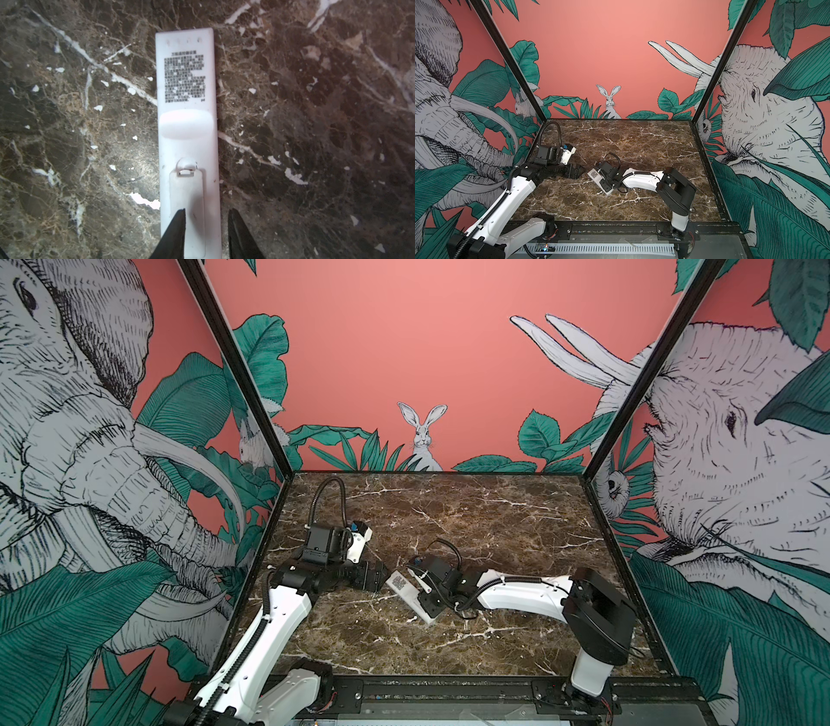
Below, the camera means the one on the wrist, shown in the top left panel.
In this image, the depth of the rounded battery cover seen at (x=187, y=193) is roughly 110 mm.
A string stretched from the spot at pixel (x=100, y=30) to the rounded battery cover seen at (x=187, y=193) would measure 166 mm.
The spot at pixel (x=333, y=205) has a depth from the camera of 123 mm.
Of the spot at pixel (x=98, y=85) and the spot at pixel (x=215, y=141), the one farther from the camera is the spot at pixel (x=98, y=85).
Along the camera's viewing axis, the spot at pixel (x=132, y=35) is 139 mm out.
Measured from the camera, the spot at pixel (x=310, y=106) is 126 mm away.
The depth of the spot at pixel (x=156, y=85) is 136 mm.
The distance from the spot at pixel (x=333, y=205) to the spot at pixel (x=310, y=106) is 82 mm.
